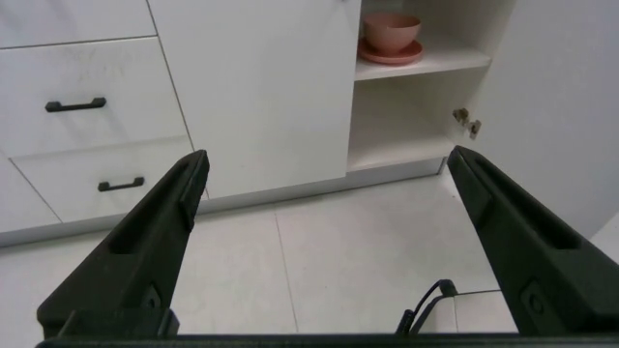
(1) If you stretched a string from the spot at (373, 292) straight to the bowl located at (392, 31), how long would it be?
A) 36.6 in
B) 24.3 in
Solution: B
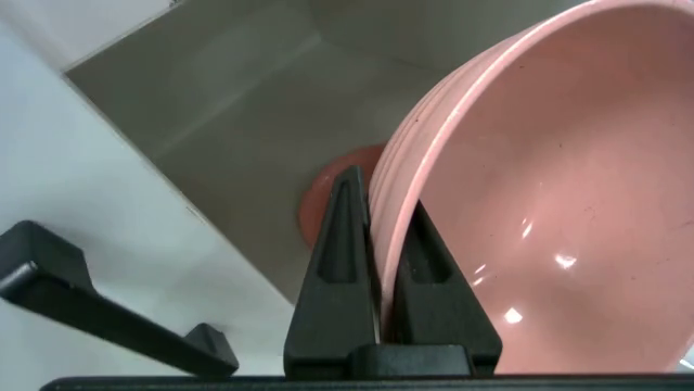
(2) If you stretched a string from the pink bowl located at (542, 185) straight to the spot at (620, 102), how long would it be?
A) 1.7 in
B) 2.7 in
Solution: A
